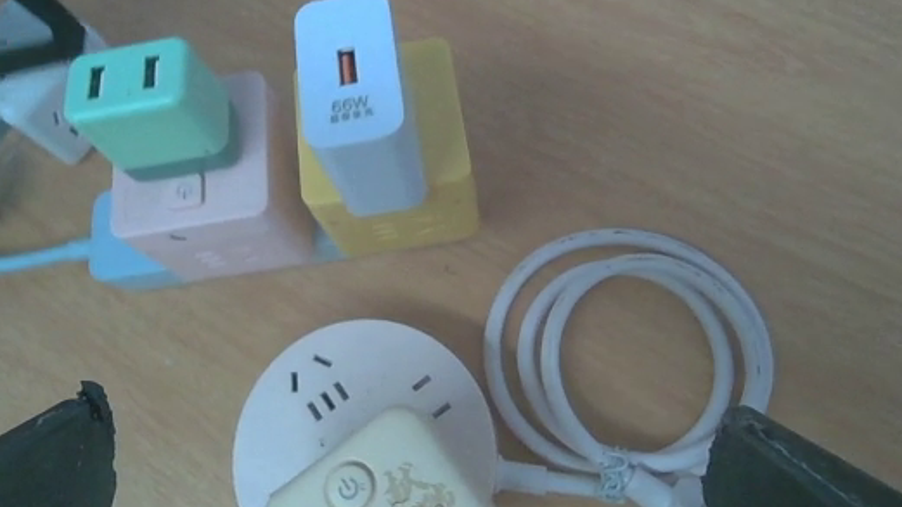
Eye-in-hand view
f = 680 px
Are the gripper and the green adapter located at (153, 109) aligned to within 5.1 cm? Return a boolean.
False
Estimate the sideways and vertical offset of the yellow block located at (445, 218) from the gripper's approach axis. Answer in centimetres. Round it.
1 cm right / 5 cm down.
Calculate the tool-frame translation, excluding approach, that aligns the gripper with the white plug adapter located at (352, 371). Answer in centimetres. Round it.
2 cm left / 10 cm down.
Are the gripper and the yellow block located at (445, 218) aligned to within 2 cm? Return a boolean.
False
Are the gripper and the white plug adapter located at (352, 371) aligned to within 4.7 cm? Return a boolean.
False
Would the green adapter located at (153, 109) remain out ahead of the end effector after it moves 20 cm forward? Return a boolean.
False
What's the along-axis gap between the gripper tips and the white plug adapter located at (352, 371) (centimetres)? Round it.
About 14 cm.
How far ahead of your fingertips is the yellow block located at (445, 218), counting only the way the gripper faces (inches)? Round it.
About 6 in.
